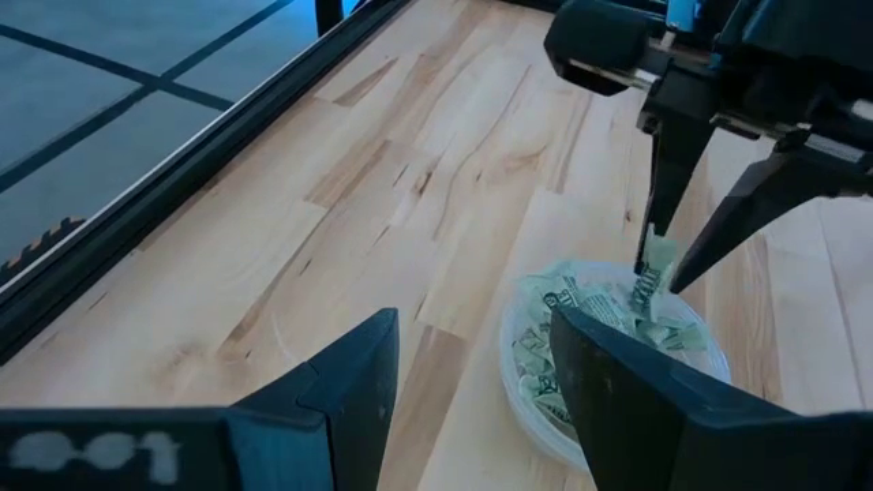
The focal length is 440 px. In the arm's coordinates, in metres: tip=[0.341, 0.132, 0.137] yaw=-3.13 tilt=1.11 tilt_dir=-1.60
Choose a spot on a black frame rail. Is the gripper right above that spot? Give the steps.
Black frame rail: pixel (37, 295)
Going straight down, the gripper lands at: (440, 488)
Error right in the picture ≈ -0.225 m
Error up in the picture ≈ 0.086 m
Picture right, in the arm's axes = (cos(yaw), sin(yaw)) = (cos(-3.13), sin(-3.13)) = (-1.000, -0.012)
Picture up, in the arm's axes = (-sin(yaw), cos(yaw)) = (0.012, -1.000)
Move = error right × picture right + error up × picture up = -0.225 × (-1.000, -0.012) + 0.086 × (0.012, -1.000) = (0.226, -0.083) m
New position = tip + move = (0.341, 0.132) + (0.226, -0.083) = (0.567, 0.049) m
Distance to move = √(0.226² + (-0.083)²) = 0.241 m
Lined up (within 0.02 m)? 0.241 ≥ 0.02, so no
